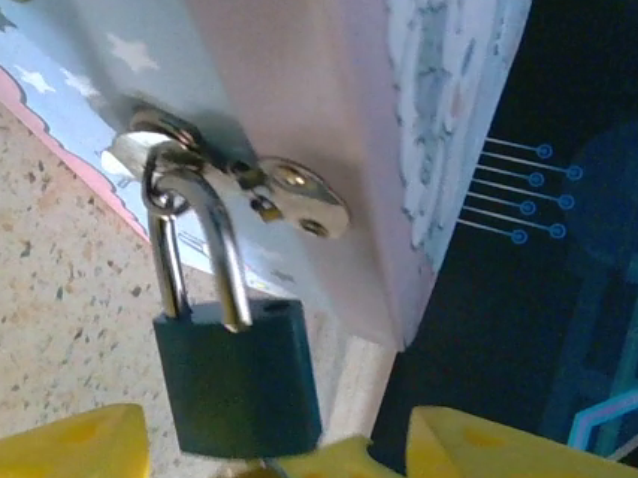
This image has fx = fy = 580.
Q1. Lining up with the dark padlock located at 235,372 — what's the left/right and up/down move for the gripper?
A1. Translate 0.3in to the left and 0.4in up.

